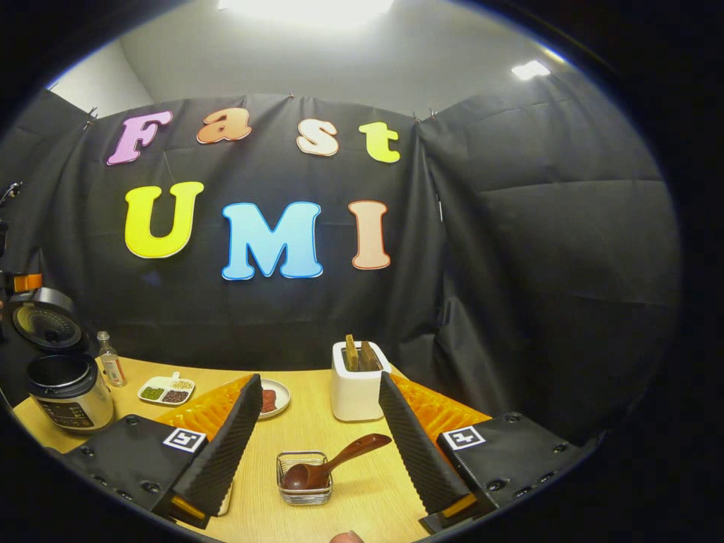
<question>Find the distance between the small plate seen at x=274, y=397 and the camera. Measure in inches. Reply in plain English.</question>
<answer>20.3 inches from the camera.</answer>
<question>Next, the distance between the wooden table seen at x=318, y=429 and the small plate seen at x=274, y=397. Measure in inches. Reply in plain English.</question>
<answer>The distance is about 6.7 inches.</answer>
<question>Tell me how far it is between the white chopstick holder seen at x=355, y=392 and point x=182, y=158. Measure in inches. Reply in plain English.</question>
<answer>My estimate is 42.6 inches.</answer>
<question>Distance of the white chopstick holder seen at x=355, y=392 from the lens? Measure in inches. Reply in plain English.</question>
<answer>17.1 inches or so.</answer>
<question>Tell me if the wooden table seen at x=318, y=429 is nearer to the camera than 34 inches. True or false?</question>
<answer>True</answer>
